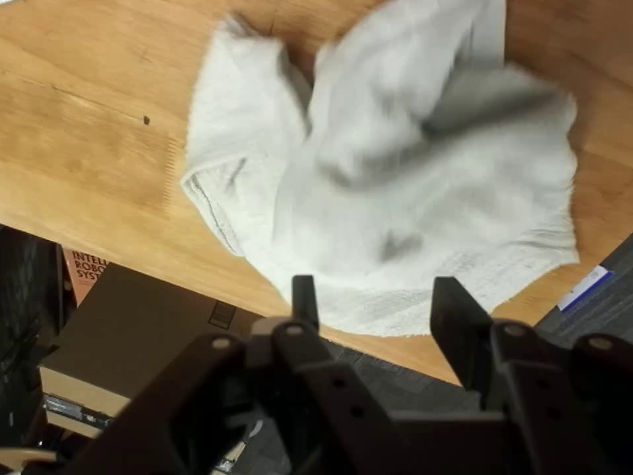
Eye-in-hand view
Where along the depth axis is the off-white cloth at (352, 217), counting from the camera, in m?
I'd estimate 0.259 metres.
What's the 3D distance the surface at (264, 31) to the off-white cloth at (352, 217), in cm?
About 10.7 centimetres, straight-line.
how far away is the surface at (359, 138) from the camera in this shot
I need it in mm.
It's about 239 millimetres away.
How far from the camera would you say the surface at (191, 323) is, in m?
Close to 0.833 metres.
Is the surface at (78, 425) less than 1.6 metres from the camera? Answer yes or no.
Yes
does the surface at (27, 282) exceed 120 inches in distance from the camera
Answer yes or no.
No
